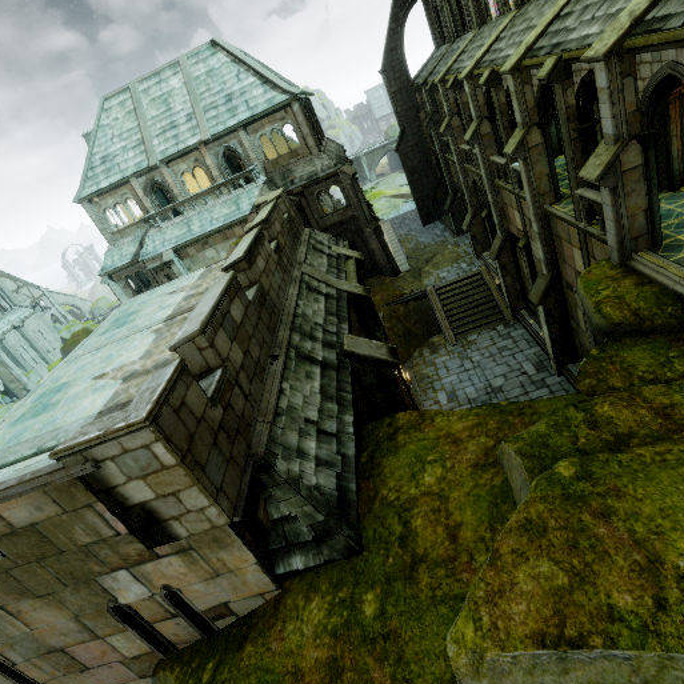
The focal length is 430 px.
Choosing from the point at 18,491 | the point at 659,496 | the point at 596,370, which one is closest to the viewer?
the point at 659,496

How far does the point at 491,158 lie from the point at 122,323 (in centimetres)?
1895

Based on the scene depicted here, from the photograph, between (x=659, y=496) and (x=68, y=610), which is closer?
(x=659, y=496)

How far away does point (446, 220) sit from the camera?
39130 mm

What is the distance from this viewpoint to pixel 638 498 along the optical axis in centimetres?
413

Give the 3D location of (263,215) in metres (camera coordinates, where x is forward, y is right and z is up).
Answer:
(13.76, -2.57, 4.21)

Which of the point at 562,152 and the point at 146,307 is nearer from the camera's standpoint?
the point at 146,307

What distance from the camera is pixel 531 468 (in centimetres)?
516

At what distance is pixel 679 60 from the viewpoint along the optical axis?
831cm

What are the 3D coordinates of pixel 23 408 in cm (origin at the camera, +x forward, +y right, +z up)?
(1309, -958, -194)

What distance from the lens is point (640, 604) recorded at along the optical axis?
3557 millimetres

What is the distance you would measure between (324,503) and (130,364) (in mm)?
8312

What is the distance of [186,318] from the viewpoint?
14.0 meters

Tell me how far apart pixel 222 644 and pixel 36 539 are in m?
3.17

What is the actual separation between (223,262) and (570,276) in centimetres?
1484

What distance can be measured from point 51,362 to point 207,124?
132ft

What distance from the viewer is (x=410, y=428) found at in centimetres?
828

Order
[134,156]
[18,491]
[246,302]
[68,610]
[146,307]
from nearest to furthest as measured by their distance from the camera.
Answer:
[18,491]
[68,610]
[246,302]
[146,307]
[134,156]

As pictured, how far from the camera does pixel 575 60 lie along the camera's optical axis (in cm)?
1158

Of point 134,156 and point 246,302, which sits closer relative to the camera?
point 246,302

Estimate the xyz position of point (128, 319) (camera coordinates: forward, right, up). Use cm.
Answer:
(1700, -847, 98)

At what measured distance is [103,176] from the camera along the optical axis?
1259 inches

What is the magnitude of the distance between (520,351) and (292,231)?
15111 millimetres
